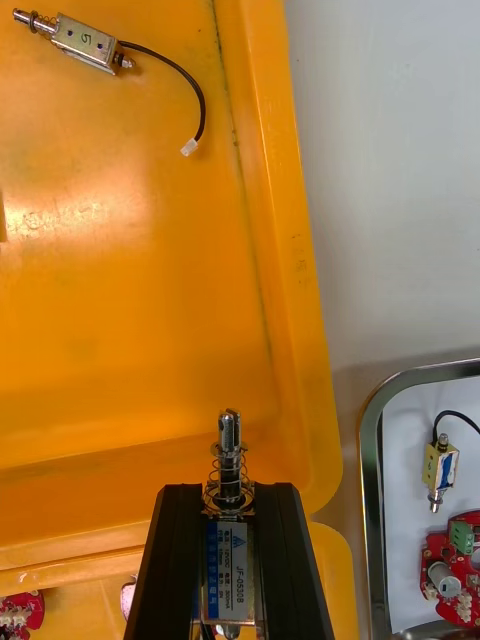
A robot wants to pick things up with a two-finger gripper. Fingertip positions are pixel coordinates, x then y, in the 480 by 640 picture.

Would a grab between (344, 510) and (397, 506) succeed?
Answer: No

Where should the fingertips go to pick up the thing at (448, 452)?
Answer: [[408, 468], [461, 465]]

